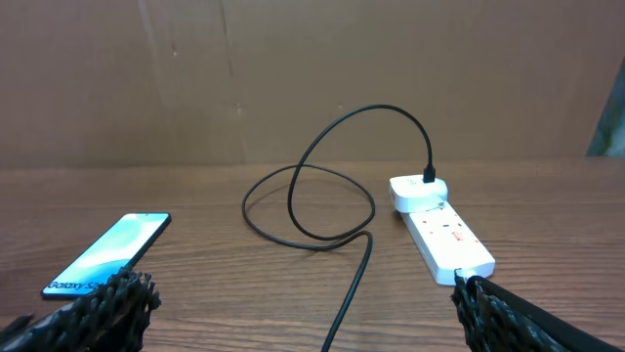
In this picture, how far from the camera is the phone?
Answer: 398 mm
Which side would I find the phone on relative to my fingers, left or right?
Answer: left
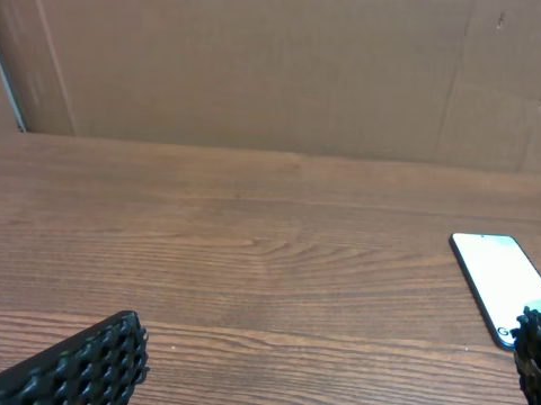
In this picture, how far from the camera is the phone?
Answer: 357 mm
Which side would I find the phone on relative to my fingers, left or right?
Answer: right
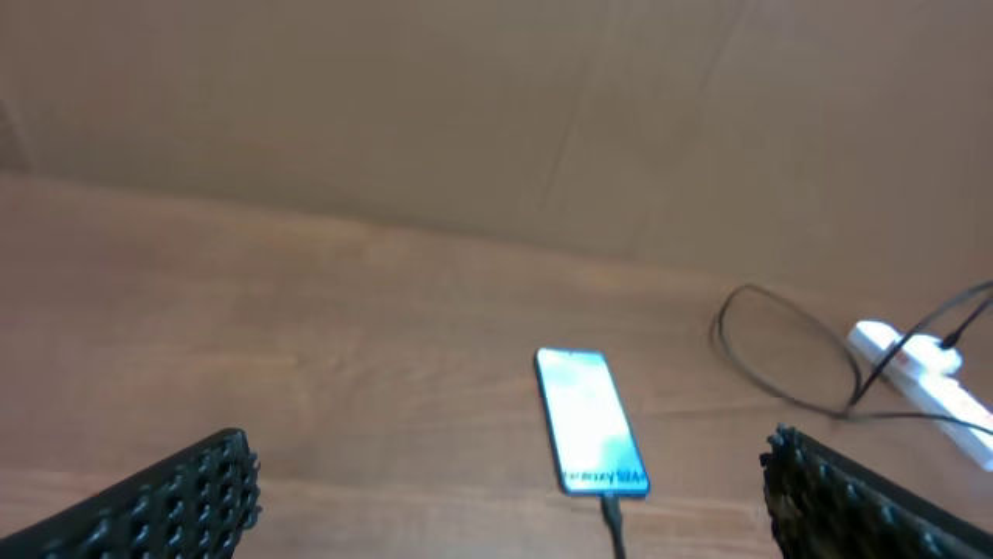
In this picture, how far from the camera is the phone?
Answer: 420 mm
Which side would I find the phone on relative to my fingers, left or right?
Answer: right
